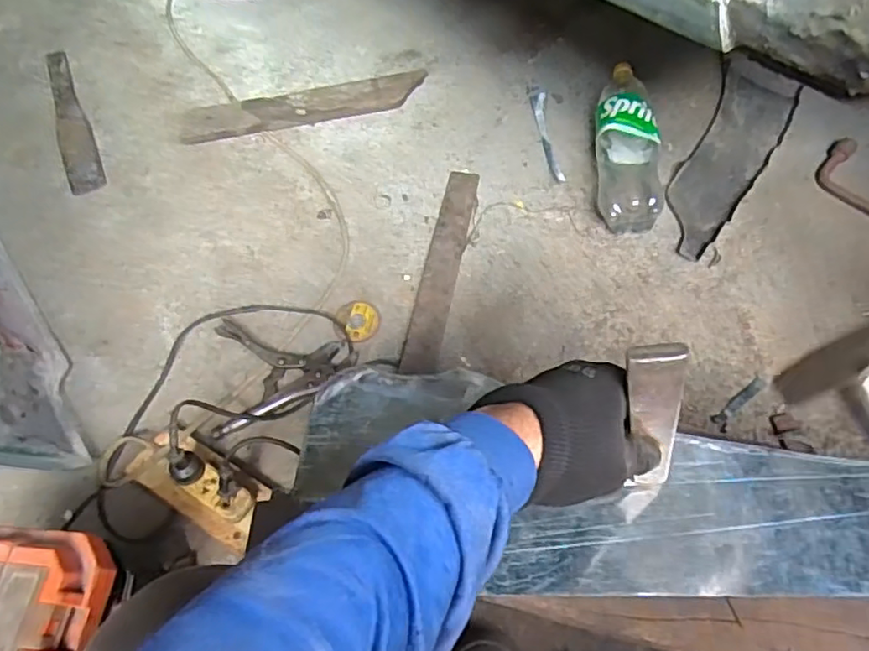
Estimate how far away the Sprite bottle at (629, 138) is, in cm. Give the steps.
Opposite edges: (627, 61), (630, 232)
True size: about 27.5 cm
Size in the image = sqrt((630 - 627)^2 + (232 - 61)^2) = 171 px
Focal length: about 610 px
Depth = focal length * true size / size in the image = 610 * 27.5 / 171 = 98.1 cm
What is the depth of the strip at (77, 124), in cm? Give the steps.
Opposite edges: (52, 52), (90, 192)
True size: about 26.9 cm
Size in the image = sqrt((90 - 52)^2 + (192 - 52)^2) = 145 px
Depth = focal length * true size / size in the image = 610 * 26.9 / 145 = 113.2 cm
